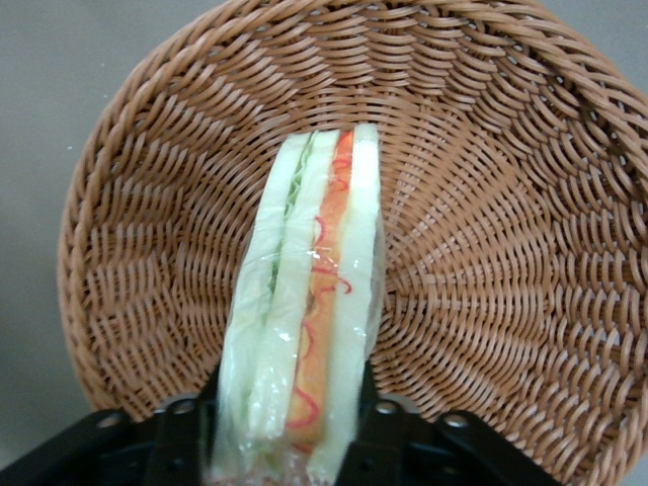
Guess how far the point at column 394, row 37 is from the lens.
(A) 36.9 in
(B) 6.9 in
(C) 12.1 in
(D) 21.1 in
B
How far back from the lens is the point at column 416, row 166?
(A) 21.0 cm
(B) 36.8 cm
A
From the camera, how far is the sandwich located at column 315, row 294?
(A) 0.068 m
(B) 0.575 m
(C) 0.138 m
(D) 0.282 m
C
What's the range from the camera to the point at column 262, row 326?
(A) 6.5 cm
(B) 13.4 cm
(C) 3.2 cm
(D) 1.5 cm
B
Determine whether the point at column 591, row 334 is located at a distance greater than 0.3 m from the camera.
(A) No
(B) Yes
A
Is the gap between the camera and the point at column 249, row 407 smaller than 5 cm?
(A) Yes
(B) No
B
